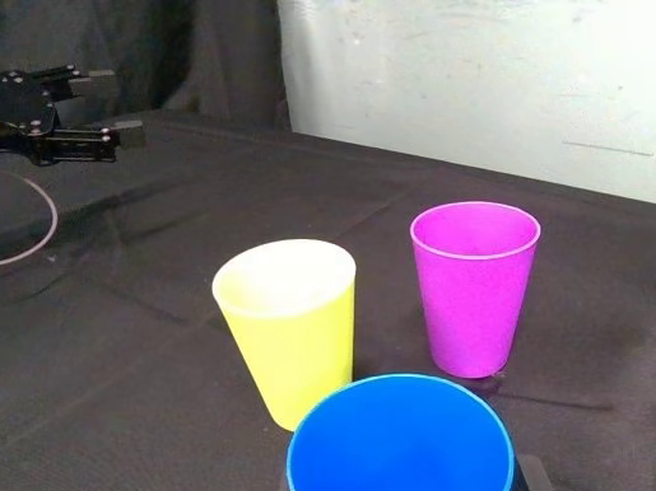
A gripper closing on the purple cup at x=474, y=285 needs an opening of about 5.5 centimeters.
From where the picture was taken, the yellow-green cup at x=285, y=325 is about 20.1 centimeters away.
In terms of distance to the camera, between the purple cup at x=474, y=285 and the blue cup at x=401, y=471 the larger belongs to the purple cup.
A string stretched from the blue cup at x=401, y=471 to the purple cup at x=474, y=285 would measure 9.5 centimeters.
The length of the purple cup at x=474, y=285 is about 9.6 centimeters.
